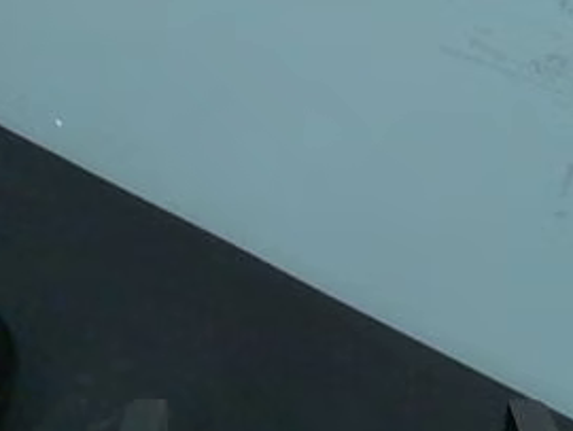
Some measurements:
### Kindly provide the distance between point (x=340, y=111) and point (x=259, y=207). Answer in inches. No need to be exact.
3 inches

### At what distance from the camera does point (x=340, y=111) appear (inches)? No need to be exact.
16 inches

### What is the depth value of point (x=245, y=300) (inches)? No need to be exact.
17 inches

